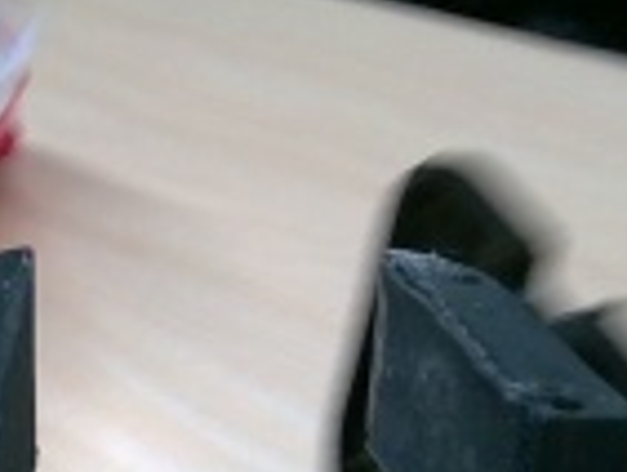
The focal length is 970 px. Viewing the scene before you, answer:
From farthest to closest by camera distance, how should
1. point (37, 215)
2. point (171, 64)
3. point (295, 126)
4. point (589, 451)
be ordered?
1. point (171, 64)
2. point (295, 126)
3. point (37, 215)
4. point (589, 451)

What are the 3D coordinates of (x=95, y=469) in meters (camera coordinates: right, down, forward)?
(-0.068, 0.072, 0.291)

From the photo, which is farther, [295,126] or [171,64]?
[171,64]

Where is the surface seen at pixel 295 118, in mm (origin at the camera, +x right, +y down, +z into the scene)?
(-11, -58, 486)

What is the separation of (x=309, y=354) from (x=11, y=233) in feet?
0.47

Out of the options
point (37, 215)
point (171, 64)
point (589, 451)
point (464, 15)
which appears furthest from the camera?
point (464, 15)

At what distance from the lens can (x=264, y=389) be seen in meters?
0.33

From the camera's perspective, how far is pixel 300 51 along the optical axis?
0.55 m

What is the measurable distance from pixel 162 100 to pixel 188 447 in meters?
0.24

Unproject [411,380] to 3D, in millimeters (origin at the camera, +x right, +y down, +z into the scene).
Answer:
(9, 14, 96)

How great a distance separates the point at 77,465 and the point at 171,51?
1.027 ft

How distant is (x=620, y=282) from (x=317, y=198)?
12.3cm

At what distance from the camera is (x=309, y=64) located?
21.17 inches

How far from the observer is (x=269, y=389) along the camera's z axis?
326 millimetres

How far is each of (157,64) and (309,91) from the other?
89 mm

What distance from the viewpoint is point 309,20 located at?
1.927 feet

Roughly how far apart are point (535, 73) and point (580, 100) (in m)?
0.03

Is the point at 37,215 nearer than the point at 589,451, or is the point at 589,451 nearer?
the point at 589,451

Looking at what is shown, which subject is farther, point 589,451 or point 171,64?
point 171,64

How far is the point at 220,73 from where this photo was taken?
52.6 cm

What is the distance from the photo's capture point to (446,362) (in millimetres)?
88

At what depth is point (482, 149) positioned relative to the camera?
465mm

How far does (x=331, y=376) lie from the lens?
13.12 inches
